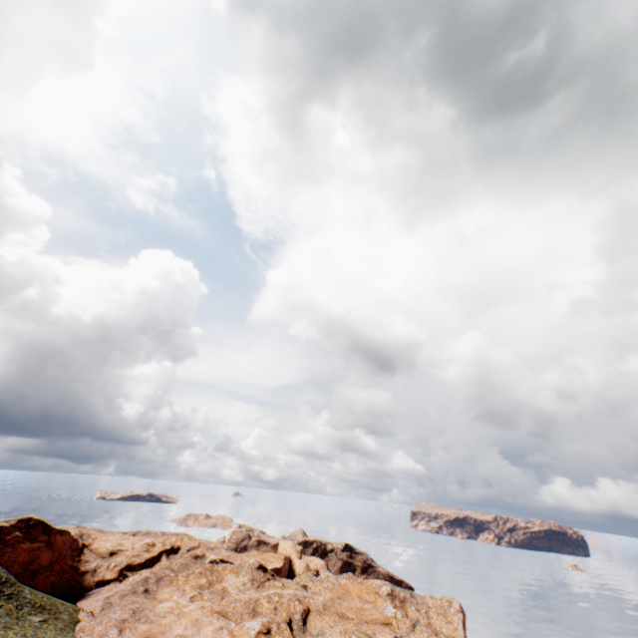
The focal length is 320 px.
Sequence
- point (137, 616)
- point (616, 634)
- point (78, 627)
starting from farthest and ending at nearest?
point (616, 634), point (137, 616), point (78, 627)

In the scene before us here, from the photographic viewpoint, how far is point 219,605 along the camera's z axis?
40.8m

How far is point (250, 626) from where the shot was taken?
109 feet

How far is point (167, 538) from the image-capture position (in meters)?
70.1

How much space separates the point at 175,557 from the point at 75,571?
68.4ft

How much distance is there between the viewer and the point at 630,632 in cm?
7738

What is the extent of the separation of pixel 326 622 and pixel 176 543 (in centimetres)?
4494

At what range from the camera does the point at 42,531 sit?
44125mm

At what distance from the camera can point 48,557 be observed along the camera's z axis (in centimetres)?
4372

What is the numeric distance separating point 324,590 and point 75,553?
40536 millimetres

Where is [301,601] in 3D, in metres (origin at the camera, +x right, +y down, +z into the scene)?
(-2.20, 35.60, 40.19)

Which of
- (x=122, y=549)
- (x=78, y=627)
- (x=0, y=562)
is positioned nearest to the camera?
(x=78, y=627)

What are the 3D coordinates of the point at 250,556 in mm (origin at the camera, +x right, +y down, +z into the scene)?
(-15453, 53802, 72188)

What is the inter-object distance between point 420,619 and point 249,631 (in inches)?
1587

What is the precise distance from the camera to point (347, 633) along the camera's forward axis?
33750 millimetres

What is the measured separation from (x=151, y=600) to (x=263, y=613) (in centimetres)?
1428

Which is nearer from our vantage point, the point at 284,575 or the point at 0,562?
the point at 0,562

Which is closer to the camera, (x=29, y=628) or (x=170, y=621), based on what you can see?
(x=29, y=628)

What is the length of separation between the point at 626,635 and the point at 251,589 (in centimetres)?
9301

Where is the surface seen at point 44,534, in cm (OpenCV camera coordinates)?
(-3807, 2992, 4422)

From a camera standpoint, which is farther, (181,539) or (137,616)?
(181,539)

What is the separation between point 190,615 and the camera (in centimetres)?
3516

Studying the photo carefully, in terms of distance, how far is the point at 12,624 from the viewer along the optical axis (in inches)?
1021
